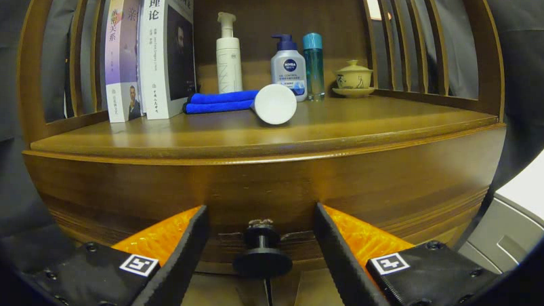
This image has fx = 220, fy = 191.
I'm about to grab the white cylinder @ (273, 105). How wide is it? In cm, please. Leave out the unit. 3.6
